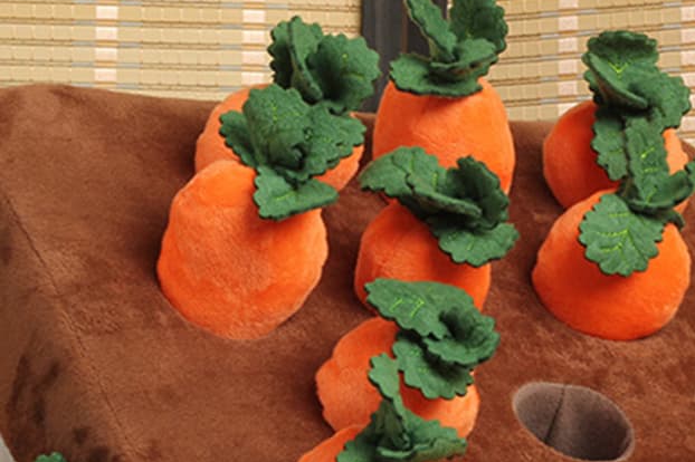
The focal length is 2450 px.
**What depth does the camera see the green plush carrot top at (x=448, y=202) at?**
105.8 cm

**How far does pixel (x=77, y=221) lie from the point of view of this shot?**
109.6 cm

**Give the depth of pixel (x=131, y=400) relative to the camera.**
101.9 cm

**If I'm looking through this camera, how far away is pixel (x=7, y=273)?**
107.5 cm

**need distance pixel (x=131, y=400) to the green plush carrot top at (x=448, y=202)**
16.2 cm

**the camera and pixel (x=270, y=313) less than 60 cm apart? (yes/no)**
no

